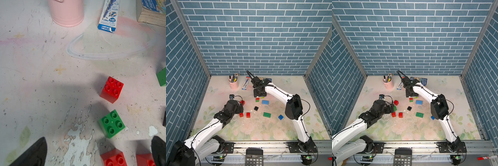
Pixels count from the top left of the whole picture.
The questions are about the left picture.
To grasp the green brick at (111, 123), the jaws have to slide right.
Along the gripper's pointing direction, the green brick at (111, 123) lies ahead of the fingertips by 6.3 centimetres.
